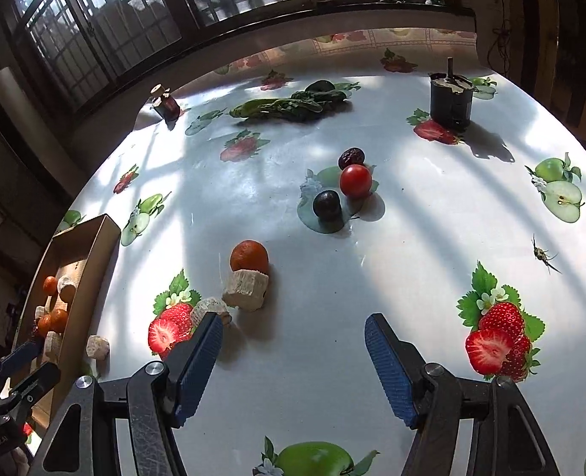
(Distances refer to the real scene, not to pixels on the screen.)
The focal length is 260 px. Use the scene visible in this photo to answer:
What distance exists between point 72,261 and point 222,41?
1.14 m

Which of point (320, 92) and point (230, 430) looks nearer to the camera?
point (230, 430)

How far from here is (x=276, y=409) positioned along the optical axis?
145 millimetres

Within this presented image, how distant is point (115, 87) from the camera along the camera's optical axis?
3.864 ft

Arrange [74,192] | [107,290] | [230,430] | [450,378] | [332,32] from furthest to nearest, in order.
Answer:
1. [74,192]
2. [332,32]
3. [107,290]
4. [230,430]
5. [450,378]

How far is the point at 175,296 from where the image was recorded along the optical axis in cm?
22.3

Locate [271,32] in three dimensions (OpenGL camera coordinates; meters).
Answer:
(-0.096, 0.922, -0.892)

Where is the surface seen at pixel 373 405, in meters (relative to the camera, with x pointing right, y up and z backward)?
(0.050, -0.103, -0.132)

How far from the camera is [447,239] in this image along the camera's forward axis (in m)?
0.18

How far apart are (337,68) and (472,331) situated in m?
0.53

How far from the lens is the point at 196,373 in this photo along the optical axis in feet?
0.26

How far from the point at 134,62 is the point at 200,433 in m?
1.91

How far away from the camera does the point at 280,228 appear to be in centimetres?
23.7

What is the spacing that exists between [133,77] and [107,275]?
154.1 cm

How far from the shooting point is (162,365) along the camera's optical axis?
0.235 ft

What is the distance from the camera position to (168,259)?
0.836 ft

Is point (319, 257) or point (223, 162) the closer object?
point (319, 257)

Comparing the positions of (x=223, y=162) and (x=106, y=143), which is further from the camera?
(x=106, y=143)

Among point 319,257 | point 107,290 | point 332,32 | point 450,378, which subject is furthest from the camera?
point 332,32

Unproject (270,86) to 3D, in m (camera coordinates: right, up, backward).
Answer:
(-0.048, 0.321, -0.484)

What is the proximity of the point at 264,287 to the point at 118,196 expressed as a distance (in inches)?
15.01

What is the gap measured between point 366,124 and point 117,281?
0.37m

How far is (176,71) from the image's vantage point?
1060mm
